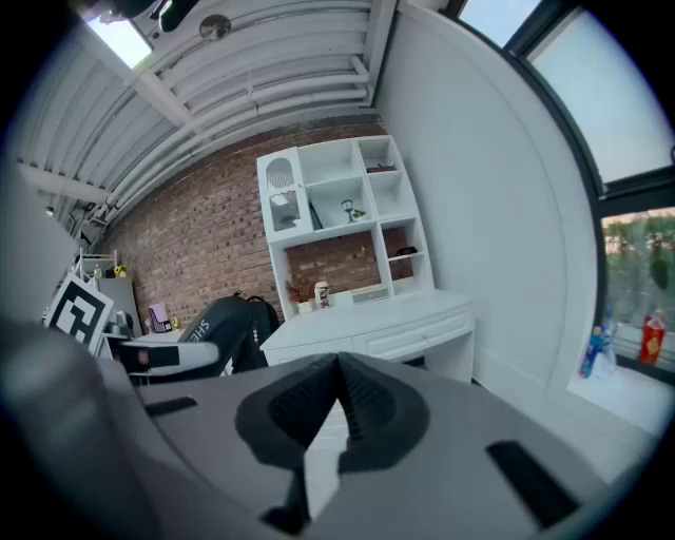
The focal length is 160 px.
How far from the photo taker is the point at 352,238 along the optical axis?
1.26 metres

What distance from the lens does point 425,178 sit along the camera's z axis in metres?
0.91

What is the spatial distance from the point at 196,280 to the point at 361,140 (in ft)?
6.05

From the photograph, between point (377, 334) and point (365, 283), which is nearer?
point (377, 334)

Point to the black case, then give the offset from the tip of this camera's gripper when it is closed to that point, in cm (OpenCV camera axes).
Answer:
(216, 329), offset (-14.3, 2.0, 5.4)

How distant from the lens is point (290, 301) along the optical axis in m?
1.05

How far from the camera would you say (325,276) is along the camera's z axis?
4.137ft

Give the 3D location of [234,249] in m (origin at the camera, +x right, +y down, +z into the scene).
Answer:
(-0.905, -0.182, 1.226)

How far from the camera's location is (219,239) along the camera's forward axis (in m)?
1.22

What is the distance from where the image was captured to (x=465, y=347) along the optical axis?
0.65 m

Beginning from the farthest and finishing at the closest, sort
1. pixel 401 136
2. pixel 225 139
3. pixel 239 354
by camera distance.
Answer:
pixel 225 139 → pixel 401 136 → pixel 239 354

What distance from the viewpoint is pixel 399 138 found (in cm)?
104.3

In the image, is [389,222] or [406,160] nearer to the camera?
[389,222]

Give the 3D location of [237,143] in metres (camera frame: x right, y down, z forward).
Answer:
(-1.034, -1.289, 1.203)

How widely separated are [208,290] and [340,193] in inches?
56.66

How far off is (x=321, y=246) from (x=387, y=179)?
0.71 metres

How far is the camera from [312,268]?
125.6cm

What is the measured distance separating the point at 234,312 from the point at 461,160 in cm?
105.3
